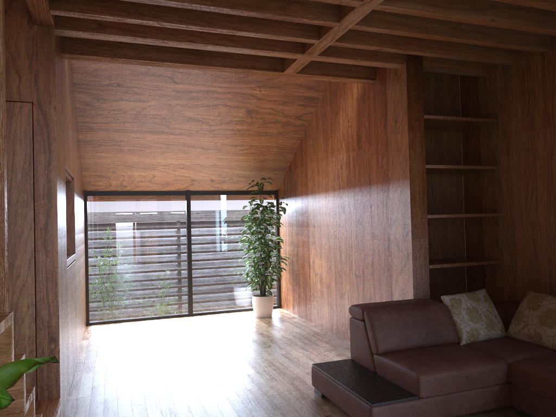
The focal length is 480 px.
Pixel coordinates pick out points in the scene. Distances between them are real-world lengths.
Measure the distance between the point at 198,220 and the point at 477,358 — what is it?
3997 millimetres

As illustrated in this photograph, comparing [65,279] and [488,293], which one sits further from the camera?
[488,293]

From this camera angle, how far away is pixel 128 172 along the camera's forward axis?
547 centimetres

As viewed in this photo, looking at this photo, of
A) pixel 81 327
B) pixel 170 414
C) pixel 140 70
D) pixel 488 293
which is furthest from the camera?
pixel 81 327

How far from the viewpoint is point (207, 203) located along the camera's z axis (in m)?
6.09

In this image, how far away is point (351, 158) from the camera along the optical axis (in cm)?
444

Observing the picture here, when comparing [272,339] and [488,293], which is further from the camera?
[272,339]

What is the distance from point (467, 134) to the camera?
4193 mm

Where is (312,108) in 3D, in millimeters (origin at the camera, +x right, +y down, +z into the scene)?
(285, -1105, 5168)

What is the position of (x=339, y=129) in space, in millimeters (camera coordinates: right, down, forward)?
(519, -791, 4655)

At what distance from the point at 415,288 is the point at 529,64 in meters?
1.86

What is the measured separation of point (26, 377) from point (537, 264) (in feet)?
11.3

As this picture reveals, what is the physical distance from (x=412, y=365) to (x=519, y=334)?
94 cm

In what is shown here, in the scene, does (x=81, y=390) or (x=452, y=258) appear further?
(x=452, y=258)

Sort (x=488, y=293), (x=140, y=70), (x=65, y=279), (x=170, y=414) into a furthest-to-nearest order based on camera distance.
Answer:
(x=140, y=70), (x=488, y=293), (x=65, y=279), (x=170, y=414)

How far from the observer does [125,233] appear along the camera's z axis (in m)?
5.75

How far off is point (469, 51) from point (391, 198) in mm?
1214

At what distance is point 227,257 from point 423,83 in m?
3.26

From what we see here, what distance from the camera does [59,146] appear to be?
2957mm

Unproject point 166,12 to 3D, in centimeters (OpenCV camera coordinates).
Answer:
(-69, -114, 276)

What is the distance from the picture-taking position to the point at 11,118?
8.80ft

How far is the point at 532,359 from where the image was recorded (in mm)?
2763

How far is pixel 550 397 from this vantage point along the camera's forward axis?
2506 millimetres
